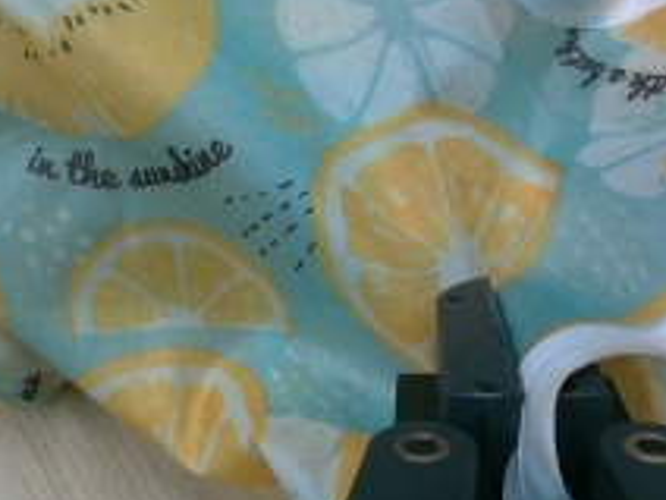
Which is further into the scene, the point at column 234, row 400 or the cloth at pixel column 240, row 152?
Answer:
cloth at pixel column 240, row 152
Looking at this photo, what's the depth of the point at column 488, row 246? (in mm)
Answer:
123
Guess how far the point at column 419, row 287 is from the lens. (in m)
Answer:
0.122
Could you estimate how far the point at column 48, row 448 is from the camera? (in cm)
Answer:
14.9
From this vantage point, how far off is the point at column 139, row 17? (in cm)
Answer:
14.7
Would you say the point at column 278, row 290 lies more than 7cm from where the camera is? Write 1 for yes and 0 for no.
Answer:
1
